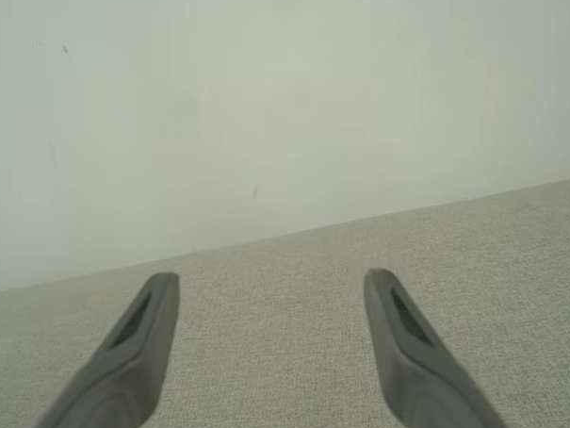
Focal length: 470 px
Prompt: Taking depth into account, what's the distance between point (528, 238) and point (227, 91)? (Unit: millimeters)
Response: 414

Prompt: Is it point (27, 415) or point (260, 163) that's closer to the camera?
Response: point (27, 415)

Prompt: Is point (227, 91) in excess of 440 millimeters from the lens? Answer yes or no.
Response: yes

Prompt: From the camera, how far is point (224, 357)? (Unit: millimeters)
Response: 303

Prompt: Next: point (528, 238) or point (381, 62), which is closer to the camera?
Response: point (528, 238)

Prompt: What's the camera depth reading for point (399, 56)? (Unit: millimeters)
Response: 584

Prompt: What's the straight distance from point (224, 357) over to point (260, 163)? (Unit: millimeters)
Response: 383

